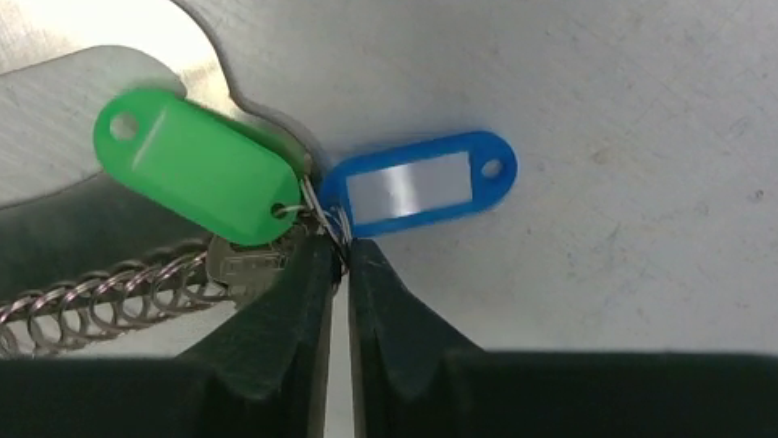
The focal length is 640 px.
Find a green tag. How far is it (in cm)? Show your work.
Location: (159, 144)
Endpoints: (100, 113), (294, 216)
Apparent size = √((294 − 100)² + (216 − 113)²) = 220 px
Physical size ≈ 5.1 cm
Depth = focal length × physical size ÷ apparent size = 640 × 5.1 ÷ 220 = 14.8 cm
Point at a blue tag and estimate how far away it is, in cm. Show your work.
Location: (440, 180)
Endpoints: (324, 205), (517, 163)
Apparent size = √((517 − 324)² + (205 − 163)²) = 198 px
Physical size ≈ 4.7 cm
Depth = focal length × physical size ÷ apparent size = 640 × 4.7 ÷ 198 = 15.2 cm
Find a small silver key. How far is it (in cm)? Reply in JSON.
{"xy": [246, 269], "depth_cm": 16.3}
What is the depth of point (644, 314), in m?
0.178
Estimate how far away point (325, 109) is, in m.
0.149
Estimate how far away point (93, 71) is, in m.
0.145
